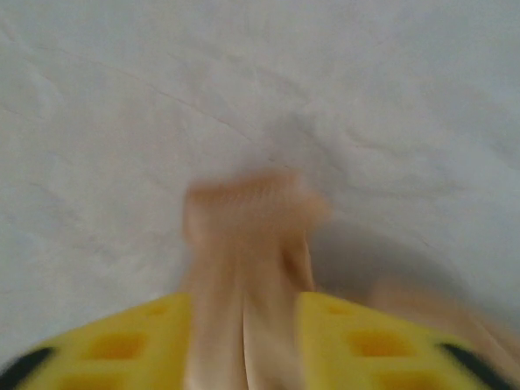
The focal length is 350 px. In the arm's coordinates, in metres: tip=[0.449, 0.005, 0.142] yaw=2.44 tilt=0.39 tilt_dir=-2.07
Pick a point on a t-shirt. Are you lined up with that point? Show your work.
T-shirt: at (247, 223)
Spot straight below the gripper: (259, 229)
Error right in the picture ≈ -0.006 m
Error up in the picture ≈ 0.003 m
Picture right, in the arm's axes = (cos(yaw), sin(yaw)) = (cos(2.44), sin(2.44)) = (-0.764, 0.645)
Picture up, in the arm's axes = (-sin(yaw), cos(yaw)) = (-0.645, -0.764)
Move = error right * picture right + error up * picture up = -0.006 * (-0.764, 0.645) + 0.003 * (-0.645, -0.764) = (0.003, -0.006) m
New position = tip + move = (0.449, 0.005) + (0.003, -0.006) = (0.452, -0.001) m
Distance to move = sqrt(0.003^2 + (-0.006)^2) = 0.007 m
Lined up (within 0.02 m)? 0.007 < 0.02, so yes
